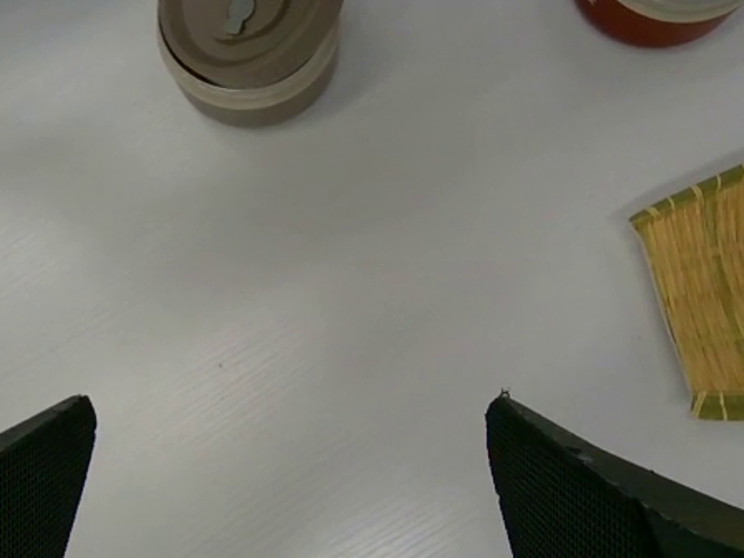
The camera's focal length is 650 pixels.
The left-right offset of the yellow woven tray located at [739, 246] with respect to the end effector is 273 mm to the right.
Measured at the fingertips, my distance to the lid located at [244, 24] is 284 mm.
